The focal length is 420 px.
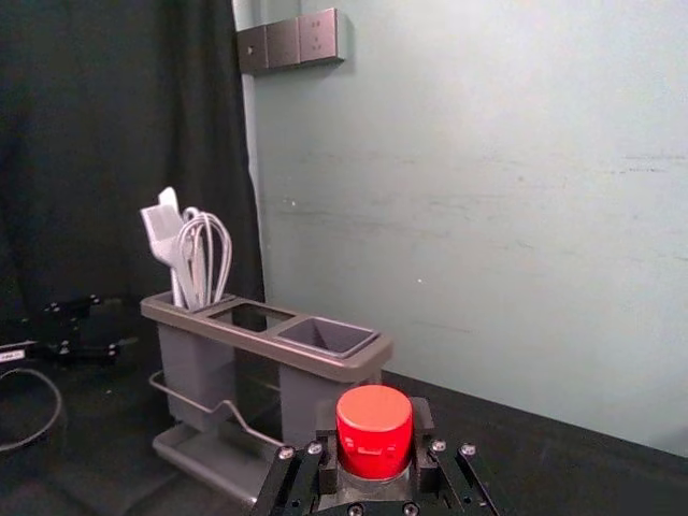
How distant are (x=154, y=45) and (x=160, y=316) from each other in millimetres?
707

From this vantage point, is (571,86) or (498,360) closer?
(571,86)

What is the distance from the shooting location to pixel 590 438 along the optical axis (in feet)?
1.44

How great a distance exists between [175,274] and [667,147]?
26.28 inches

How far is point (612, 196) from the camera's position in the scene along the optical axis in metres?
0.64

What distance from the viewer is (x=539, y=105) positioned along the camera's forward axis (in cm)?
66.6

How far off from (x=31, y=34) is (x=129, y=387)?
2.074ft

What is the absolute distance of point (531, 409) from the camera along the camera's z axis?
30.65 inches

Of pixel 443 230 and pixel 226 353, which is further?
pixel 443 230

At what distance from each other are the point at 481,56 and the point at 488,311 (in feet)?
1.45

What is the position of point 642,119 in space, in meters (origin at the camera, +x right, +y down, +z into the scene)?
(0.428, -0.200, 0.600)

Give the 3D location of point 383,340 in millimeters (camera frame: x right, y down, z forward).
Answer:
(28, 58, 302)

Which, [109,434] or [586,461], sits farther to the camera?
[109,434]

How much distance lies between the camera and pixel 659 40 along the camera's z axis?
57.3cm

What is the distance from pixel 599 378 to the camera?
70.5 centimetres

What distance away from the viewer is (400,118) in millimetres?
796

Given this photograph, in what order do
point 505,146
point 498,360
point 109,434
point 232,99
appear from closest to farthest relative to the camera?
point 109,434, point 505,146, point 498,360, point 232,99

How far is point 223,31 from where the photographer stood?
35.63 inches

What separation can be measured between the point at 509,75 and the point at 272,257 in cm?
64.4

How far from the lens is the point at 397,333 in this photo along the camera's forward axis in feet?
2.95

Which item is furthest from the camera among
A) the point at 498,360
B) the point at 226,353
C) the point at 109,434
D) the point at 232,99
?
the point at 232,99

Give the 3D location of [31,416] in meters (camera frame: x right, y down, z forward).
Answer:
(-0.353, 0.178, 0.475)

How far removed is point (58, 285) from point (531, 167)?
2.931 feet
